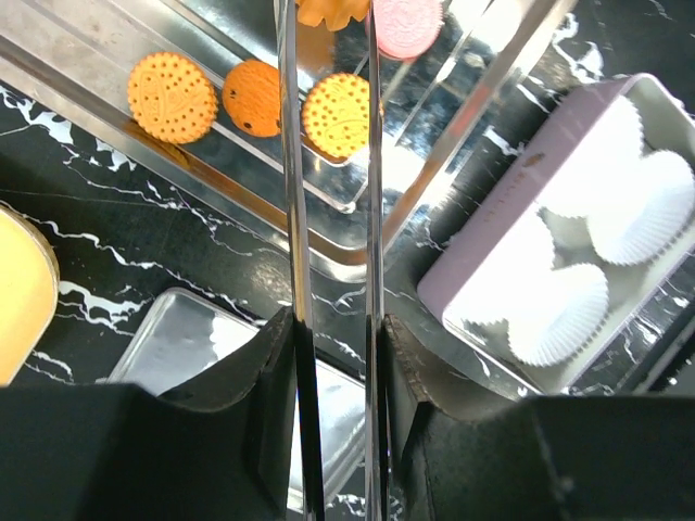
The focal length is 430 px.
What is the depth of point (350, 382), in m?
0.32
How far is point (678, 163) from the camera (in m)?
0.28
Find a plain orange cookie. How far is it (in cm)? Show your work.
Pixel: (172, 98)
Endpoints: (172, 53), (172, 142)
Size in the image = 142 - 53 = 89 px
Real size ≈ 4.8 cm
Distance from the camera = focal length * real size / size in the image = 430 * 4.8 / 89 = 23.2 cm
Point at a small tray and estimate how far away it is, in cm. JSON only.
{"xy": [187, 333], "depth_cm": 29.0}
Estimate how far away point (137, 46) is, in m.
0.24
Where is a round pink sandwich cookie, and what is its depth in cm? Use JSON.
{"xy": [408, 24], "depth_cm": 25.0}
